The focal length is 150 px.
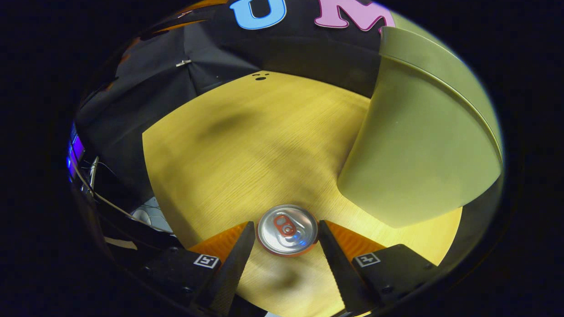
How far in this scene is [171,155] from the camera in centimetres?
31.4

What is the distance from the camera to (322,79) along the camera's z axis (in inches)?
21.73

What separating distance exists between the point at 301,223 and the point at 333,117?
1.135 ft

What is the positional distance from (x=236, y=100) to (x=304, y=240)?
52.4 cm

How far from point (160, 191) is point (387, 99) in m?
0.416

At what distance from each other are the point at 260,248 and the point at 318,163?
198mm

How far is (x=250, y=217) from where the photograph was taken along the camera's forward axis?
208 mm

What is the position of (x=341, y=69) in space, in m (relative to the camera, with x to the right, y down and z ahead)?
(0.223, -0.391, 0.429)

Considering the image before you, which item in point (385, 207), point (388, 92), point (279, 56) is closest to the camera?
point (388, 92)

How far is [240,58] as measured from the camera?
0.661m

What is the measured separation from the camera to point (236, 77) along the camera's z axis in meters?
0.784

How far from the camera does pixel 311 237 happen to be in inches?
4.74

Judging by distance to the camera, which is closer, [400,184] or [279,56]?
[400,184]

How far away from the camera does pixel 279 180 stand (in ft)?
0.836

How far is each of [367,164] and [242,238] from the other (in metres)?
0.156

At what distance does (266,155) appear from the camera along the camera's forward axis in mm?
295

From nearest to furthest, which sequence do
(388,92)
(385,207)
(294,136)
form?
1. (388,92)
2. (385,207)
3. (294,136)

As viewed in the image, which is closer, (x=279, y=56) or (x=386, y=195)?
(x=386, y=195)

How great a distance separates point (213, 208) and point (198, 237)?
0.219 feet

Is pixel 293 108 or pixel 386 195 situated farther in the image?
pixel 293 108

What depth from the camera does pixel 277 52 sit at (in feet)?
1.686

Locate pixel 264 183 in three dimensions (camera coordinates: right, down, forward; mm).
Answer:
(-31, 49, 251)

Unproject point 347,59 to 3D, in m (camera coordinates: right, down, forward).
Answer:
(0.227, -0.399, 0.363)
